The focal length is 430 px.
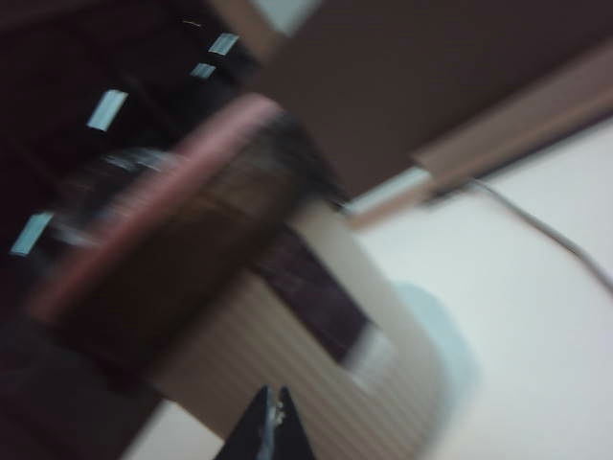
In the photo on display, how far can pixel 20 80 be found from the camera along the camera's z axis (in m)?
3.060

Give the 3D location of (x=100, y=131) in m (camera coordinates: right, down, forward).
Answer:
(-1.623, -0.742, 3.354)

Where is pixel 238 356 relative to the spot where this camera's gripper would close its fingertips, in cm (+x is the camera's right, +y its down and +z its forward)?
(-3.6, 4.0, 16.6)

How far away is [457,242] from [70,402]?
8.889ft

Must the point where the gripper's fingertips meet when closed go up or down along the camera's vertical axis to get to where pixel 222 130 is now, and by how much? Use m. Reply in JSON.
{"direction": "up", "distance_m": 0.101}

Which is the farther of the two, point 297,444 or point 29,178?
point 29,178

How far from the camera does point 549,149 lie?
571 millimetres

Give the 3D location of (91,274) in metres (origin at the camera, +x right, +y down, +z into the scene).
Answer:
(-0.122, 0.025, 0.242)

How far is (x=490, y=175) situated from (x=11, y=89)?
3.484 m

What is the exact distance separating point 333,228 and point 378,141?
52.2 centimetres

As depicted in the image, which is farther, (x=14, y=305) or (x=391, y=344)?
(x=14, y=305)

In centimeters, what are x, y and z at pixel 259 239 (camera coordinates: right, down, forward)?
(-3.3, 0.6, 26.9)

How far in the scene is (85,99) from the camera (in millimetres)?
3307

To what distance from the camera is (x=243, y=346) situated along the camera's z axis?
0.263 meters

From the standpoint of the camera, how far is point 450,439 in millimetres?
328

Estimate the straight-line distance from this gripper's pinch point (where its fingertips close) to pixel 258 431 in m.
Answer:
0.014

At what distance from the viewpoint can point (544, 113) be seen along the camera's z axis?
0.626 meters

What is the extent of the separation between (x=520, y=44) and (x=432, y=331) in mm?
449

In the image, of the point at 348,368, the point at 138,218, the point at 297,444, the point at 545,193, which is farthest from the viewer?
the point at 545,193

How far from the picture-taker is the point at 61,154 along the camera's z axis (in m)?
3.218

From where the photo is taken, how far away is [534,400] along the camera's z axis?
1.003ft

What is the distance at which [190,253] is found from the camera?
250 millimetres

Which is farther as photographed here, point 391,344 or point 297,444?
point 391,344

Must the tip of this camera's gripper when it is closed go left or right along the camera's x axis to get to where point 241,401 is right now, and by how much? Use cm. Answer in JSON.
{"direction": "left", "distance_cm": 3.4}

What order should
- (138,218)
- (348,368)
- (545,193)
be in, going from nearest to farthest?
(138,218), (348,368), (545,193)

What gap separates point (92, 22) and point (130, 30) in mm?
273

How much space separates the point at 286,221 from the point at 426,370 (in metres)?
0.174
